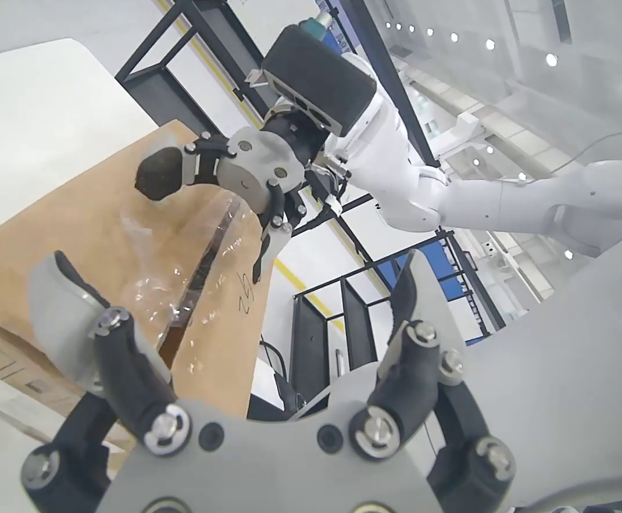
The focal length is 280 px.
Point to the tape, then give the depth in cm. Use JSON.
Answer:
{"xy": [153, 290], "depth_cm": 20.2}

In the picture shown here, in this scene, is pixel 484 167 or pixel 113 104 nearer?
pixel 113 104

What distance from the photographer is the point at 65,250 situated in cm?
15.3

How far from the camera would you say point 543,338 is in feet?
1.165

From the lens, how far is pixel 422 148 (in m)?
0.861

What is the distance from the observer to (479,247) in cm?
420.0

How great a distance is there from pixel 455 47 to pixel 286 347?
17.767ft

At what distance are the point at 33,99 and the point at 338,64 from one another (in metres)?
0.444

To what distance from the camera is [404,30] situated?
4.760 meters

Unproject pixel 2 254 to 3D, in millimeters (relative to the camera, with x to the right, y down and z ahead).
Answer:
(-166, 0, 122)

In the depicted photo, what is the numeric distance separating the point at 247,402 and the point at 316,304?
6.469 ft

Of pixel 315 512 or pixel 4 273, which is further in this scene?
pixel 4 273

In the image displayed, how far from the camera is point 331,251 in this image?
2.996 m

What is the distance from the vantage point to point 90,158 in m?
0.365

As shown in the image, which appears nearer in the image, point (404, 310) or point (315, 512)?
point (315, 512)

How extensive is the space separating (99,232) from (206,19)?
0.790 metres

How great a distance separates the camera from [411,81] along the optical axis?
5059 mm

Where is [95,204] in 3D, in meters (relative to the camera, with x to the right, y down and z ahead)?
(-0.160, -0.038, 0.183)
